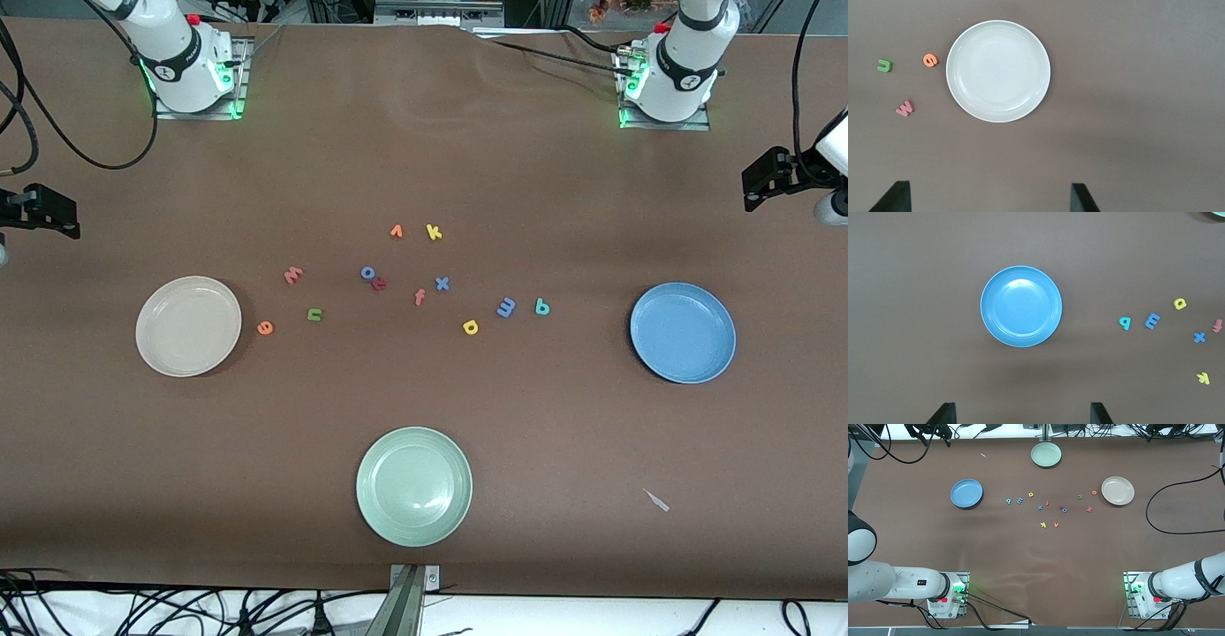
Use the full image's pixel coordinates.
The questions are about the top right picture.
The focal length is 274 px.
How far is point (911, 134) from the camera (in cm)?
58.6
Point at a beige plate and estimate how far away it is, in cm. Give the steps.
Pixel: (999, 70)
Edge pixels: (946, 71), (1050, 71)
Size in the image = 1050 − 946 = 104 px
Real size ≈ 20.0 cm
Distance = focal length × real size ÷ size in the image = 274 × 20.0 ÷ 104 = 52.7 cm
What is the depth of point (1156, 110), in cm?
54.9
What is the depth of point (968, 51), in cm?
52.6
